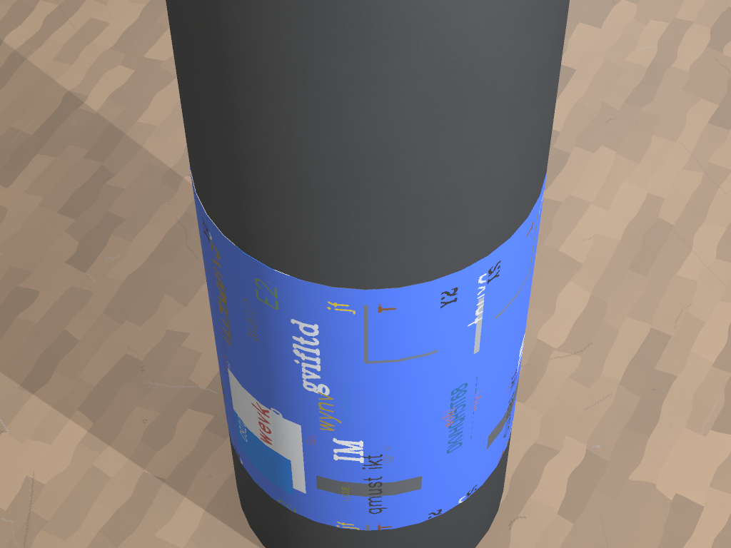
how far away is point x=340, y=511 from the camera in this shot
16.7 inches.

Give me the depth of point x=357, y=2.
10.9 inches.

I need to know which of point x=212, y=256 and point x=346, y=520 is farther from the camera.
Point x=346, y=520.

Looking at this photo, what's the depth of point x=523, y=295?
15.2 inches.

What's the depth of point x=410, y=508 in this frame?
16.7 inches.

